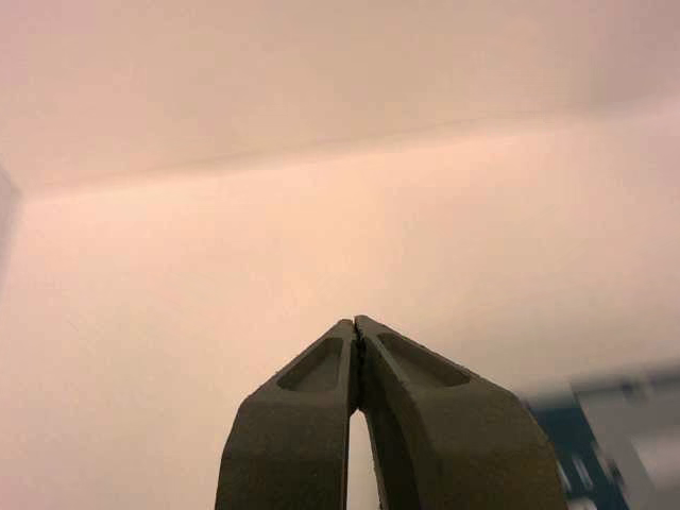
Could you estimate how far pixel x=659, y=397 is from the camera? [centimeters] Approx. 35.0 cm
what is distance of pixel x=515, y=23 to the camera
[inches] Approx. 21.8 in
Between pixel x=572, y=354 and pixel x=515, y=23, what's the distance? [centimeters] Approx. 38.6 cm
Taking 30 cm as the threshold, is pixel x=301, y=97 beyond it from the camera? Yes
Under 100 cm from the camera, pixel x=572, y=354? Yes
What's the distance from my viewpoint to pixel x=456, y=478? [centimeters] Approx. 6.9 cm
